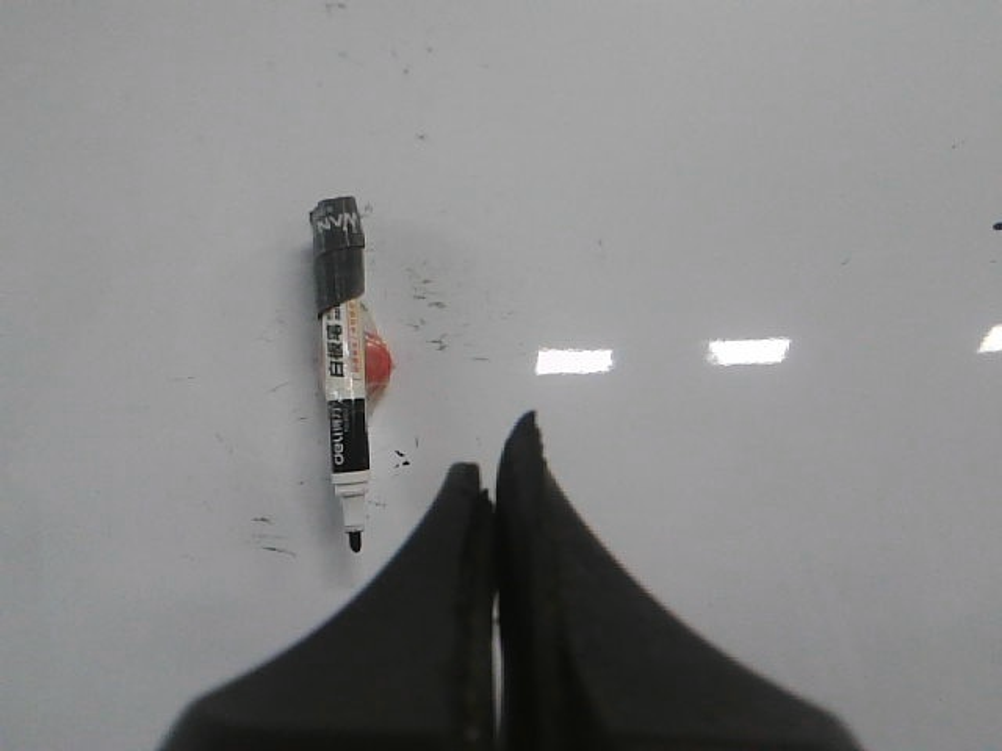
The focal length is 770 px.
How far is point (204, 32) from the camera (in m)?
0.337
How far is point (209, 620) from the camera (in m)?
0.315
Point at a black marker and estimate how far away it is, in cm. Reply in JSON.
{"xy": [338, 241], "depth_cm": 30.0}
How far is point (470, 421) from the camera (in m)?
0.324
